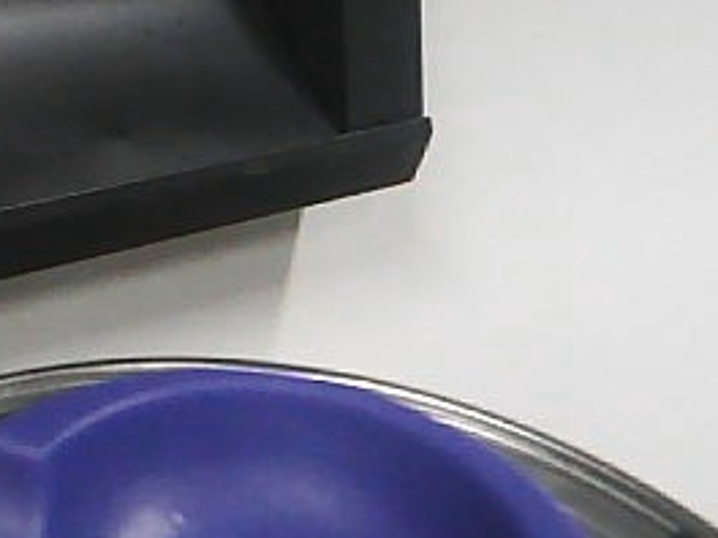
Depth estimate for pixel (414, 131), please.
18.6 inches
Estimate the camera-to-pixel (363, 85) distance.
17.9 inches
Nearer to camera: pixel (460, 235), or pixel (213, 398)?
pixel (213, 398)
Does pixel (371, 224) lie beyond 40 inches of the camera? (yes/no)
no
